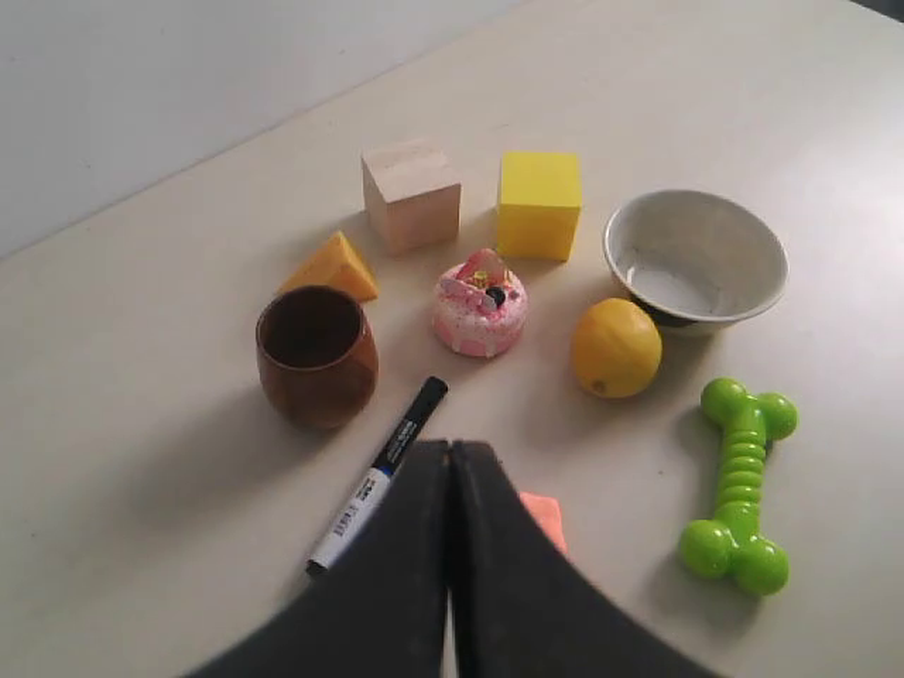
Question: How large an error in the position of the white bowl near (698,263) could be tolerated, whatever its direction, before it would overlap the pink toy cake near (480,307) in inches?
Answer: 2.6 inches

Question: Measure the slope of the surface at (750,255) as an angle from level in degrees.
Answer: 69°

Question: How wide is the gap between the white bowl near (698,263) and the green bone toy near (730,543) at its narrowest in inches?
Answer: 1.2 inches

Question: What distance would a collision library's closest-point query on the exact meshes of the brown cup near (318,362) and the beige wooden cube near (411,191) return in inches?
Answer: 3.9 inches

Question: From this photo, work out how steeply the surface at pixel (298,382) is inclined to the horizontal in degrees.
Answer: 82°

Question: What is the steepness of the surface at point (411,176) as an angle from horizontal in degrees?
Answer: 1°

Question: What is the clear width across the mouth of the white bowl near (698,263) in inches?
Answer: 4.5 inches

